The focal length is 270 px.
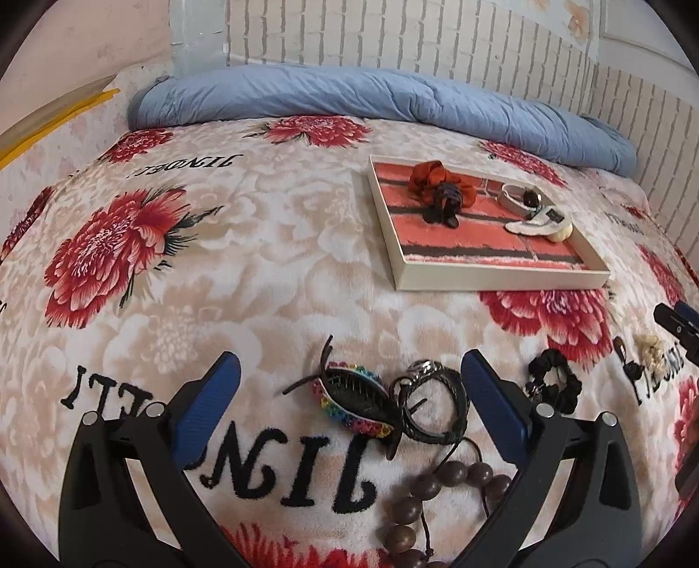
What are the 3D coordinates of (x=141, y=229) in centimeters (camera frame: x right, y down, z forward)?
(-26.7, -6.3, 26.8)

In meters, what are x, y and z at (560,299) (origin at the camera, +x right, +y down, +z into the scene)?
(0.254, 0.025, 0.251)

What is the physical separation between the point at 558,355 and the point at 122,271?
1.476 feet

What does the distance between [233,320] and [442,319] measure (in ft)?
0.574

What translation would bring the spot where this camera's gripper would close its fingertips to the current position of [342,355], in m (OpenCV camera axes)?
(-0.005, 0.022, 0.063)

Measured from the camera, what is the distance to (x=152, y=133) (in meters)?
0.604

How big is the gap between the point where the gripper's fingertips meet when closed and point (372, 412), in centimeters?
4.9

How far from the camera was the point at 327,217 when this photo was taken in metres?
0.301

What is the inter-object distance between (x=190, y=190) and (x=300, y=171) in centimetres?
17.3

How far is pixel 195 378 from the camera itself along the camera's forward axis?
0.165 meters

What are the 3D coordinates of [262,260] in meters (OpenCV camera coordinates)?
(-0.084, -0.017, 0.251)

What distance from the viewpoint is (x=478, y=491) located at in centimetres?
12.2

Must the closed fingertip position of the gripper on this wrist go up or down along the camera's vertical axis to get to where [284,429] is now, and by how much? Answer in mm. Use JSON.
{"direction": "down", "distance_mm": 62}

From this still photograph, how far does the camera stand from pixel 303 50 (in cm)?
80.8

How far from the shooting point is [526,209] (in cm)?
34.9

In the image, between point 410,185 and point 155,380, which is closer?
point 155,380

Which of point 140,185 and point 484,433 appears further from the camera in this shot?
point 140,185

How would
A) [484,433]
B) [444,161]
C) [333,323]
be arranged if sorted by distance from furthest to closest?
[444,161]
[333,323]
[484,433]

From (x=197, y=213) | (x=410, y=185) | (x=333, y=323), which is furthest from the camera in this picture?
(x=410, y=185)

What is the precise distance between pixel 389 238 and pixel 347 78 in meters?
0.644

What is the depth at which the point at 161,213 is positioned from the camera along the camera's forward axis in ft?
0.957

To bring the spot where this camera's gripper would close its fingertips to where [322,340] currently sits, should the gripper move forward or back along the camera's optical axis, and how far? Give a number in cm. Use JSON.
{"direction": "forward", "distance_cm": 6.9}

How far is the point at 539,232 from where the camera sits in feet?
1.026

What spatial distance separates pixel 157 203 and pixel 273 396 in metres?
0.330

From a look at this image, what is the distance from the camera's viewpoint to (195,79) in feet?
1.931

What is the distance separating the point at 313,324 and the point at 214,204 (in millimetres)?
226

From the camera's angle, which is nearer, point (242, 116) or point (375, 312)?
point (375, 312)
